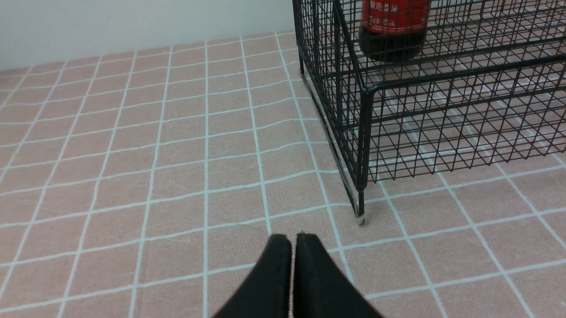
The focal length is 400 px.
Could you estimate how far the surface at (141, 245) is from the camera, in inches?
About 12.9 inches.
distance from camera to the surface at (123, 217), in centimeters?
It's 35.3 centimeters away.
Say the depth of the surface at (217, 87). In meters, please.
Somewhere near 0.505 meters.
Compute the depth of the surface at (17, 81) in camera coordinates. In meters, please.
Estimated at 0.564 meters.
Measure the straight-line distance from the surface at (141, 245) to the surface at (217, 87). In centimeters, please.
About 24.4 centimeters apart.
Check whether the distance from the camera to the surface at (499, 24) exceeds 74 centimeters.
No
